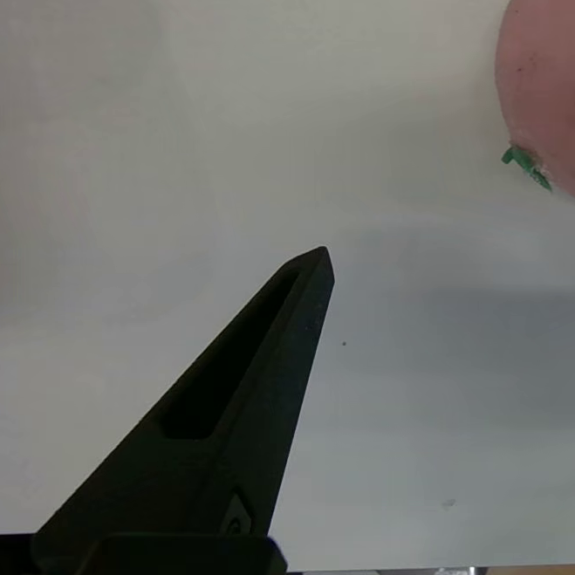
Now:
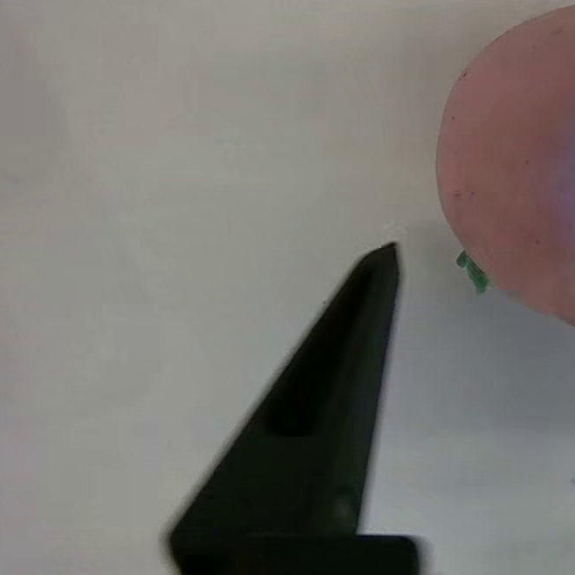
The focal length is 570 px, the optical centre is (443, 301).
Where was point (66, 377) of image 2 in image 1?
[91, 303]
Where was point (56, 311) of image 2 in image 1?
[90, 236]
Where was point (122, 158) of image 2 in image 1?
[166, 95]
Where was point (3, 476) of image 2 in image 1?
[20, 403]
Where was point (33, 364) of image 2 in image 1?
[62, 288]
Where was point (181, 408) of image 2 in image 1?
[195, 339]
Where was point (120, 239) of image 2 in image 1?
[157, 170]
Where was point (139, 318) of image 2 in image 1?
[165, 247]
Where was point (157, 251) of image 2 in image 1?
[189, 182]
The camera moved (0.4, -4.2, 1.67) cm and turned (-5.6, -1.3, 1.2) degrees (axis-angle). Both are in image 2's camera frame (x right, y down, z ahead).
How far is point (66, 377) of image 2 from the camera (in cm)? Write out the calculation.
Same point in image 1: (91, 303)
Lens distortion: too large to triangulate
Estimated depth ≈ 18.3 cm
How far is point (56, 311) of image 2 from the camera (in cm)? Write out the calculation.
Same point in image 1: (90, 236)
Lens distortion: too large to triangulate
Estimated depth ≈ 17.3 cm
